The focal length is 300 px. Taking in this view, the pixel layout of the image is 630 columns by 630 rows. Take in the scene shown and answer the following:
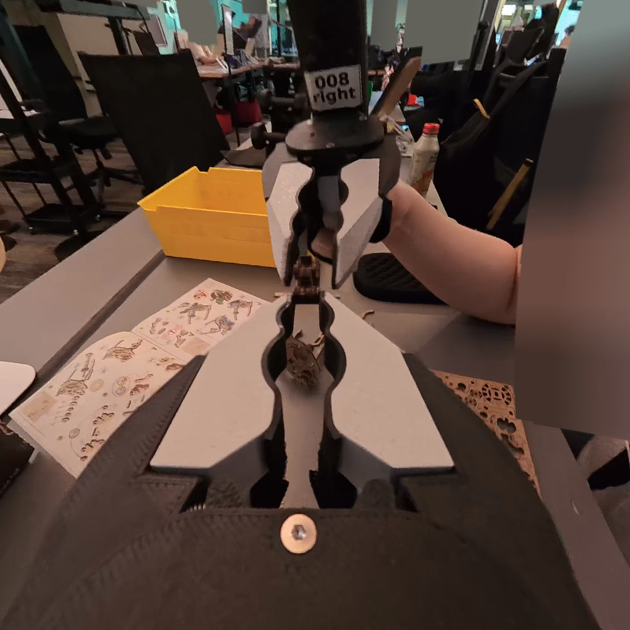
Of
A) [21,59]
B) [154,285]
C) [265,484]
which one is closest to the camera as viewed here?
[265,484]

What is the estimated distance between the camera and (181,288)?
1.612 feet

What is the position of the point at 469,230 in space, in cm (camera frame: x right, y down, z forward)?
(18.6, -10.0, 37.2)

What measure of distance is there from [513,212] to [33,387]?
1.53 m

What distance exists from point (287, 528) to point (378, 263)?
508mm

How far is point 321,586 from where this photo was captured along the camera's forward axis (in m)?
0.04

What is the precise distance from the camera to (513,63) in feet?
3.86

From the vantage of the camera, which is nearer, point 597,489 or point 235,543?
point 235,543

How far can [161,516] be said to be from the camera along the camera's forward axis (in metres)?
0.05

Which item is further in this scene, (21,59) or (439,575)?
(21,59)

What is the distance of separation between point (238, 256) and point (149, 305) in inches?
6.59

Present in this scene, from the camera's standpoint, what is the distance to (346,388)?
8.3 centimetres

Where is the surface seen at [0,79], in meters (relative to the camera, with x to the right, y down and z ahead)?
(-1.357, -1.014, 1.308)

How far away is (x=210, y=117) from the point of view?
117.0cm

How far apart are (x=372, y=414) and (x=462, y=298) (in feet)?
1.20

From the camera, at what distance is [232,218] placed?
48.2cm

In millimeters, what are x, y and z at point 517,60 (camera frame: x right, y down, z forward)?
(809, -1012, 1256)

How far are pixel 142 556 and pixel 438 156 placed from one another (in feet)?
5.36

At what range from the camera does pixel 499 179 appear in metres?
1.28

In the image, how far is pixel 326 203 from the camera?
243 millimetres

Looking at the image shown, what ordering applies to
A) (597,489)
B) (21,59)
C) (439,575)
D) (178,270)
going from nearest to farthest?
1. (439,575)
2. (597,489)
3. (178,270)
4. (21,59)

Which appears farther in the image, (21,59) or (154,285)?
(21,59)

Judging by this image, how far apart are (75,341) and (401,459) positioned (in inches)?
18.77
